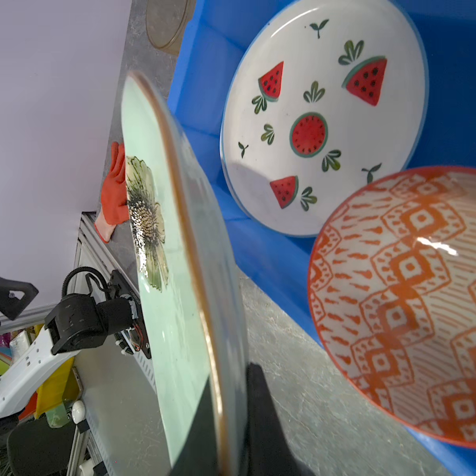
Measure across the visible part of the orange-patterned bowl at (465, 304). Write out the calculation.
Actual size ~ 11.4 cm
Edges: (458, 167), (458, 444)
Apparent size = 444 - 167 = 277 px
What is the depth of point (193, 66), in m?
0.277
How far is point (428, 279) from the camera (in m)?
0.163
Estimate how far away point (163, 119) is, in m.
0.089
